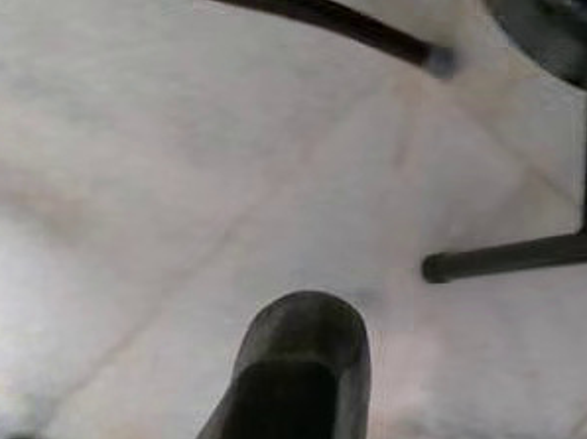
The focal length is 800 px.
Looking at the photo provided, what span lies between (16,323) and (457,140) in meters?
0.395

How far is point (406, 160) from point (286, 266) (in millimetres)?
132

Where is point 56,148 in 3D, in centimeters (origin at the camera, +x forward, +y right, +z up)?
(70.9, -19.5, 5.7)

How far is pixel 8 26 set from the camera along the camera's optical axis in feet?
2.405

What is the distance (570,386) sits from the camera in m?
0.605

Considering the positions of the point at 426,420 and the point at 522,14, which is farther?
the point at 426,420

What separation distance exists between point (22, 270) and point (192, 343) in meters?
0.156

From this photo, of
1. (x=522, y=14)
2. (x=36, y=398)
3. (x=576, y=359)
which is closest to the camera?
(x=522, y=14)

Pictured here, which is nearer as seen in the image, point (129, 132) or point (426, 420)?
point (426, 420)

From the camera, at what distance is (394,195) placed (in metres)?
0.654

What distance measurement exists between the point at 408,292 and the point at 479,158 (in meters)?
0.125

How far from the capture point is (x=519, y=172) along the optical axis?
2.095 feet

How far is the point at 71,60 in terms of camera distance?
0.718 meters

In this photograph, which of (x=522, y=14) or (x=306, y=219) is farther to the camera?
(x=306, y=219)

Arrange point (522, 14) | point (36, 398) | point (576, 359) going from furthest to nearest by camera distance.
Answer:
point (36, 398) → point (576, 359) → point (522, 14)

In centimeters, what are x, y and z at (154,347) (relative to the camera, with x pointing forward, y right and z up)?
(66.6, -11.1, -10.6)

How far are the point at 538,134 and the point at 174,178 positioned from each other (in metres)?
0.304

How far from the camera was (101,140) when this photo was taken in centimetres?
70.3

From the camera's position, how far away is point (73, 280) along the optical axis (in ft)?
2.257

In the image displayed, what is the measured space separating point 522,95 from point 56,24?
39.9 cm

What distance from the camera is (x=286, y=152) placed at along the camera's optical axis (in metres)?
0.675

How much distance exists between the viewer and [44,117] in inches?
28.15

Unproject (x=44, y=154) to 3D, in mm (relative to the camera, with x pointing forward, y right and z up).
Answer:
(710, -205, 52)
